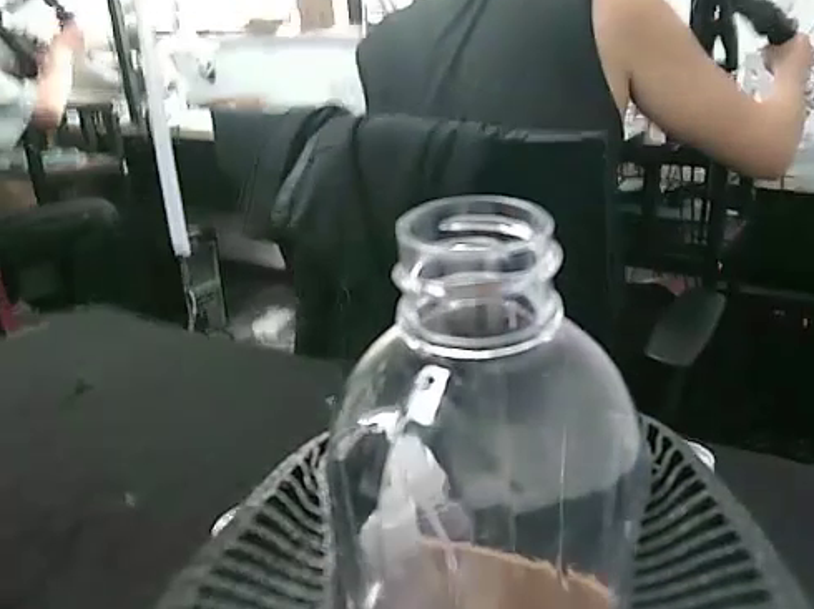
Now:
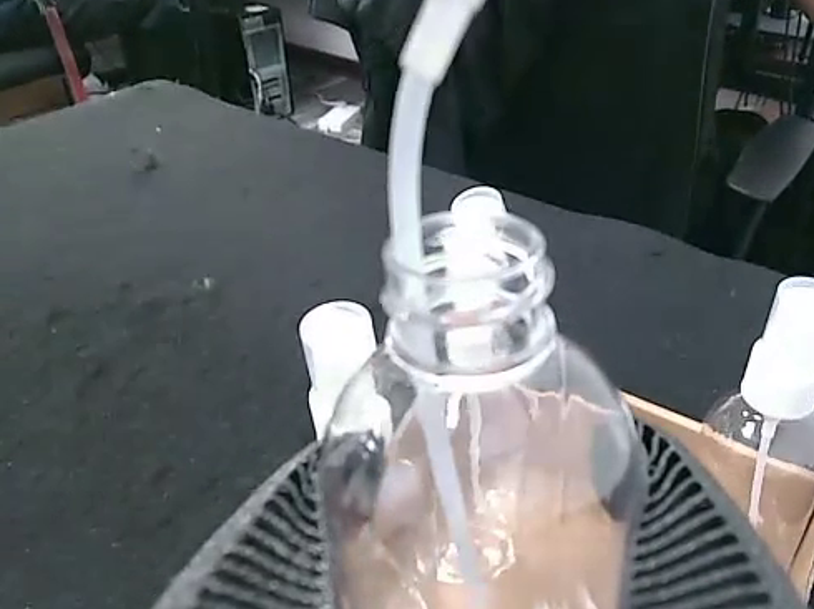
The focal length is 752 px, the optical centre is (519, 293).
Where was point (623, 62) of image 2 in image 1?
hidden
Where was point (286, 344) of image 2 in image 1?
hidden
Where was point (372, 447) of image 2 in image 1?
moved
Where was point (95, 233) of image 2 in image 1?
[20, 459]
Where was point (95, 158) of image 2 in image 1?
[23, 385]
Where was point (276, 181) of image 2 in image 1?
[206, 392]
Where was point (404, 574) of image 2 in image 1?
moved
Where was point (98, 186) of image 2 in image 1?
[25, 412]
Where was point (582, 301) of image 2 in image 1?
hidden
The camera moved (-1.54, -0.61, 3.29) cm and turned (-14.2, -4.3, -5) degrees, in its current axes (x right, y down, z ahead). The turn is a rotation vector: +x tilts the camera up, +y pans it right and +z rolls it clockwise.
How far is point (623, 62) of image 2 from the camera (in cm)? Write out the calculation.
Match in image 1: hidden, so can't triangulate
Depth ~ 73.2 cm
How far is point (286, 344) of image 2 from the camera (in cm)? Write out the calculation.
Match in image 1: hidden, so can't triangulate
Depth ~ 45.9 cm
